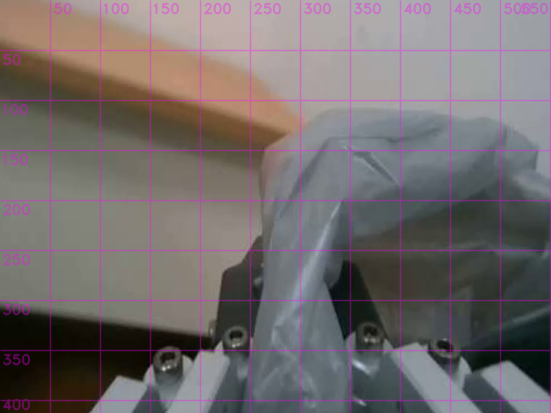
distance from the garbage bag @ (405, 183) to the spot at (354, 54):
56.1 cm.
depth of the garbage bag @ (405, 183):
12.0 cm.
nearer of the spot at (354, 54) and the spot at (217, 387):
The spot at (217, 387).
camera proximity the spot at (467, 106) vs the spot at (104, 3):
The spot at (104, 3).
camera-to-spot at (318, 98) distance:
64.5 cm.
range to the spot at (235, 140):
27.2 cm.
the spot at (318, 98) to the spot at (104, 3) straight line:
35.6 cm.
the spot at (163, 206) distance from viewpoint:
29.1 cm.
